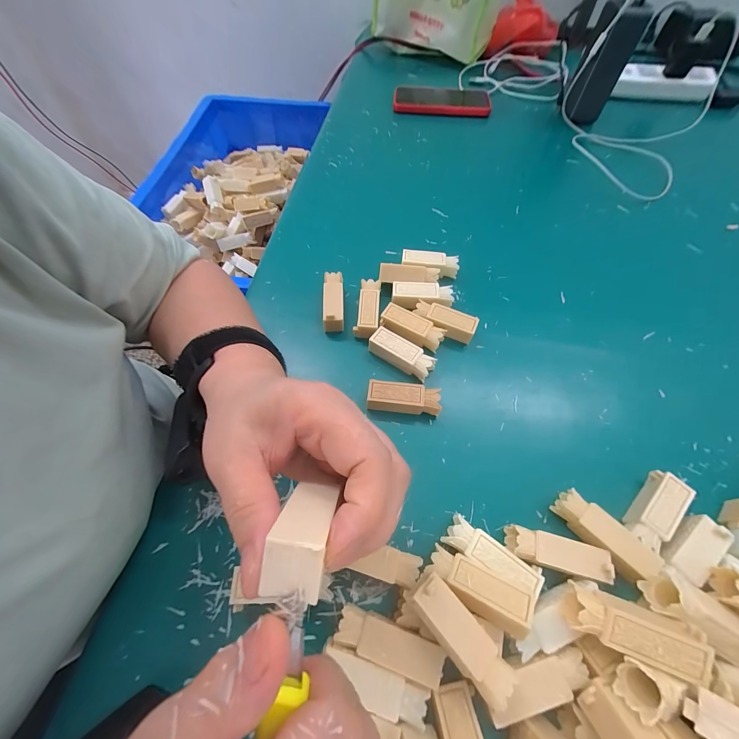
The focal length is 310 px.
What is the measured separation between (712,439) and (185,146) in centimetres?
107.3

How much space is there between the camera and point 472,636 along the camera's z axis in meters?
0.169

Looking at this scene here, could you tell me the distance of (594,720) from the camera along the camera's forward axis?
16.3 centimetres

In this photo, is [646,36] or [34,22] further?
[34,22]

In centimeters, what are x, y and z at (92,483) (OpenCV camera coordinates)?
(-15.3, 6.3, 17.3)

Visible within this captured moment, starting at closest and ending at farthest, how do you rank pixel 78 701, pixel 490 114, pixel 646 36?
pixel 78 701 → pixel 490 114 → pixel 646 36

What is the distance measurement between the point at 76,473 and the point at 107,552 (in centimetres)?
5.0

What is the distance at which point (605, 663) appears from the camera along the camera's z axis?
0.177 meters

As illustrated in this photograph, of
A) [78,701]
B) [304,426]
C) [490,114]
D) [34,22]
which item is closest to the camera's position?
[304,426]

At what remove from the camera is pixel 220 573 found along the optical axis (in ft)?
0.702

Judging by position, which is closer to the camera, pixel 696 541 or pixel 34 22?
pixel 696 541

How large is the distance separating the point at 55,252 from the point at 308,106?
0.830 metres

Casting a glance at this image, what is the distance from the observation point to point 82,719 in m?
0.172

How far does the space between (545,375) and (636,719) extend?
221mm

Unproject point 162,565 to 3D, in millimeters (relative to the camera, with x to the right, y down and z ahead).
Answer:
(-141, 134, 215)

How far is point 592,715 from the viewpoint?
0.165m

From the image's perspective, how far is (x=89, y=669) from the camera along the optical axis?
7.30 inches

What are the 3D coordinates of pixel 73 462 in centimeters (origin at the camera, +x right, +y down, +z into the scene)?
(-15.7, 4.9, 16.6)

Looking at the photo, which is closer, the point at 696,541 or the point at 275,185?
the point at 696,541

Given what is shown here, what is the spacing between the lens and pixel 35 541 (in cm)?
15.3

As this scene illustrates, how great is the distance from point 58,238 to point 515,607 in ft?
1.060

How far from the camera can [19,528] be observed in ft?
0.489

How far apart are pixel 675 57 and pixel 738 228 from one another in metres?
0.397
